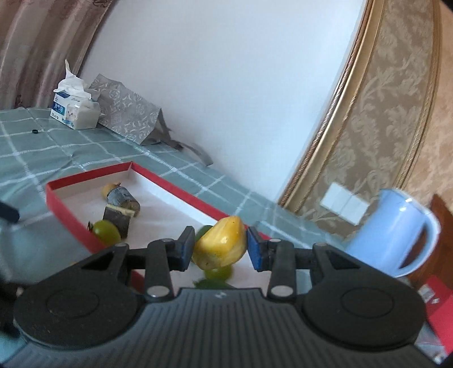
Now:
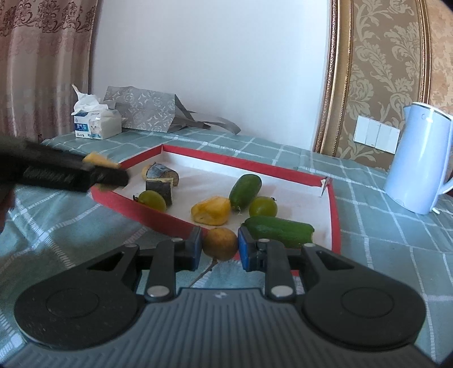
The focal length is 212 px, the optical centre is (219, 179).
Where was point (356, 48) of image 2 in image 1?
[352, 117]
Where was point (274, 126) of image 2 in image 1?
[246, 167]
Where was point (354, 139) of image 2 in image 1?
[321, 202]
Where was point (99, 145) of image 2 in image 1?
[69, 135]
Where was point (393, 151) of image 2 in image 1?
[356, 222]
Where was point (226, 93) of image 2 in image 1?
[209, 120]
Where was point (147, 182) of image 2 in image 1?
[107, 208]
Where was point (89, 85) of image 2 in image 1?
[83, 62]
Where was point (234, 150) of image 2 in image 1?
[201, 185]
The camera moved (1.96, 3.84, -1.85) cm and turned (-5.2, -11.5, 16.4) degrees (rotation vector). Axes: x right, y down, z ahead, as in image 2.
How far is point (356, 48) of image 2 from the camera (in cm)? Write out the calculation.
In image 1: (352, 117)
Lens distortion: too large to triangulate
Depth by eye ≈ 47.6 cm
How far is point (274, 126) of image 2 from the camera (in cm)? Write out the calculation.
In image 1: (246, 167)
Lens distortion: small
Corrected for the turn = (246, 167) rotated by (5.2, 11.5, -16.4) degrees = (283, 133)
Parallax in x = 283 − 274 = 9 px, too small to triangulate
Depth by eye ≈ 76.5 cm
